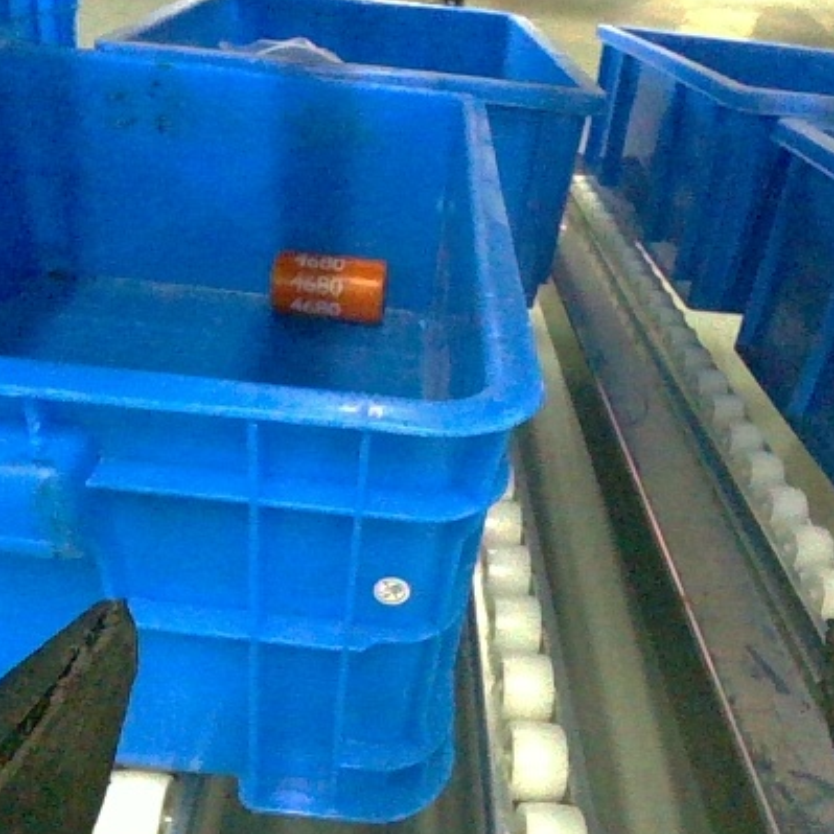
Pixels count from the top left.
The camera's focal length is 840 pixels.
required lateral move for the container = Left
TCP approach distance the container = 4 inches
